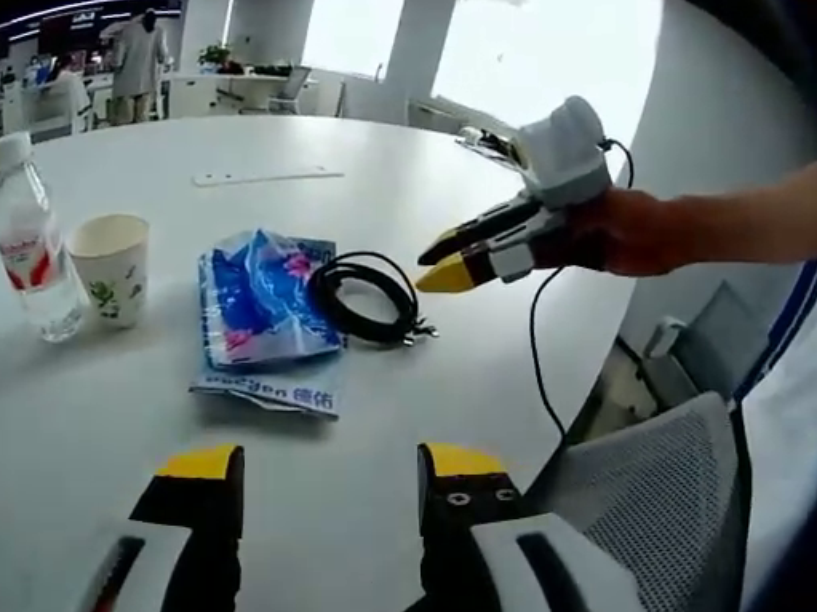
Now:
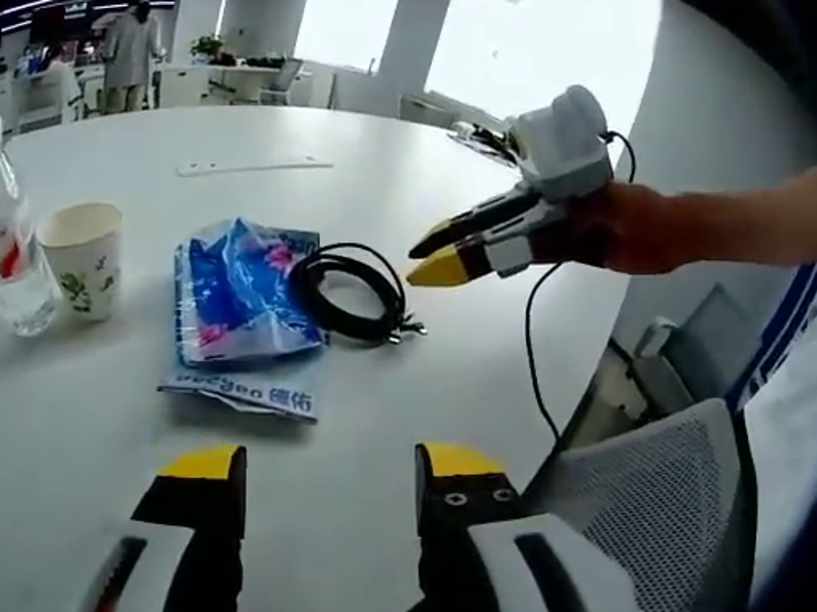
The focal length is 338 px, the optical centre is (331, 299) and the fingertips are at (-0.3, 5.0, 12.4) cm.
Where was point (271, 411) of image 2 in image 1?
[295, 409]
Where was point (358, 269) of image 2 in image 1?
[373, 276]
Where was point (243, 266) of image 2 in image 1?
[264, 274]
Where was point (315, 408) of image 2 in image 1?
[336, 406]
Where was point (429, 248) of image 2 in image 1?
[437, 255]
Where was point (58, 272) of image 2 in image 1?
[87, 280]
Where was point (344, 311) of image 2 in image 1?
[361, 316]
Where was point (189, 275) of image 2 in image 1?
[213, 283]
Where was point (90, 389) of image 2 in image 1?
[120, 391]
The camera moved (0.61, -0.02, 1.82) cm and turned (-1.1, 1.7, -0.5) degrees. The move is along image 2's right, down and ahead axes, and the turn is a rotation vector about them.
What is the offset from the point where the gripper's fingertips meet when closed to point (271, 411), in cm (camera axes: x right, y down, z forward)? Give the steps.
Match in image 1: (295, 409)
Lens distortion: too large to triangulate
Depth ≈ 19.6 cm
Right of the camera ≈ -3.7 cm
Down from the camera ≈ 6.9 cm
From the fingertips = (right, down, depth) - fingertips = (-3.7, 6.9, 19.6) - (-0.3, 5.0, 12.4) = (-3.4, 1.9, 7.2) cm
Between the fingers? no
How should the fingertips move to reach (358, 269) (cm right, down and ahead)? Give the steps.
Match in image 1: (373, 276)
Lens distortion: small
With the camera's turn undone = (373, 276) rotated by (1.1, -1.7, 0.5) degrees = (363, 270)
Shift in x = 363 - 358 = 5 px, too small to triangulate
Depth ≈ 33.5 cm
Right of the camera = (x - centre x) × depth / focal length = (358 - 331) × 33.5 / 338 = 2.7 cm
Down from the camera = (y - centre y) × depth / focal length = (269 - 299) × 33.5 / 338 = -3.0 cm
From the fingertips = (right, down, depth) - fingertips = (2.7, -3.0, 33.5) - (-0.3, 5.0, 12.4) = (3.0, -8.0, 21.1) cm
Between the fingers? no
